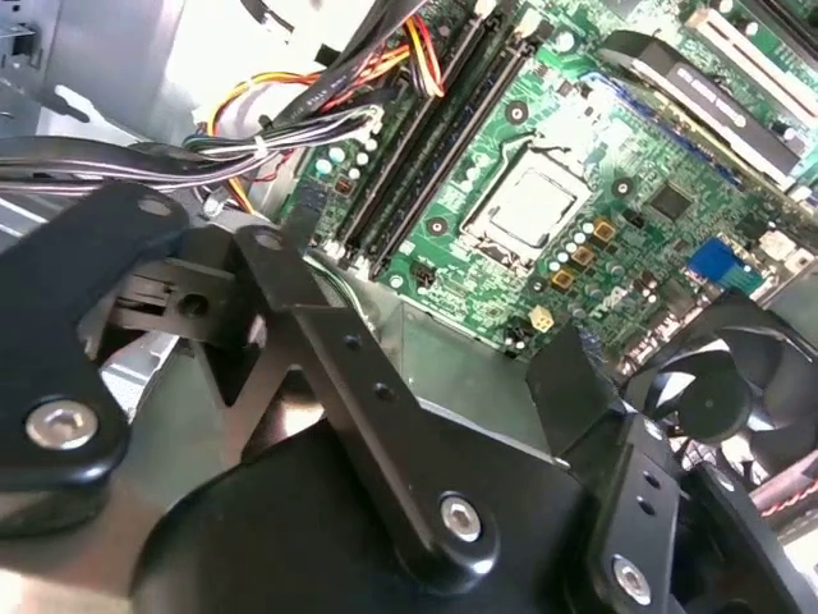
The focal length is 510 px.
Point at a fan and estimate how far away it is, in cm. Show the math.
Location: (736, 376)
Edge pixels: (703, 442), (779, 320)
Apparent size = √((779 − 703)² + (442 − 320)²) = 144 px
Physical size ≈ 6.6 cm
Depth = focal length × physical size / apparent size = 510 × 6.6 / 144 = 23.4 cm
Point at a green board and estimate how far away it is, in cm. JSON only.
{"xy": [609, 141], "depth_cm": 26.6}
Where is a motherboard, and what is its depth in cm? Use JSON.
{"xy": [609, 172], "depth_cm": 27.6}
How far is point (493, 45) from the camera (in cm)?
23.2
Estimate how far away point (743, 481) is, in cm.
21.4
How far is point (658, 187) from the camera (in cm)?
28.0
